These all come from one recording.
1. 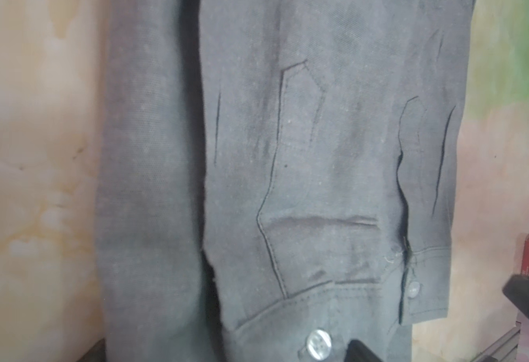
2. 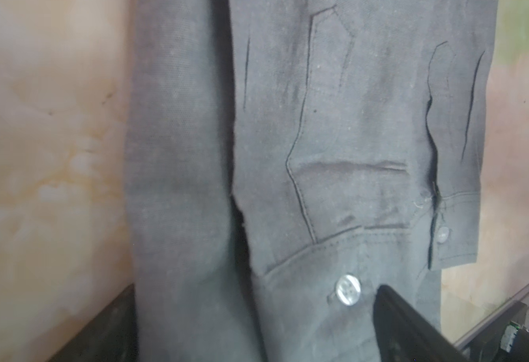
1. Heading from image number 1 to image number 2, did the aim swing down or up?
Down
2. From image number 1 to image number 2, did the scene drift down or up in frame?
Up
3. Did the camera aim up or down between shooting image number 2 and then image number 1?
Up
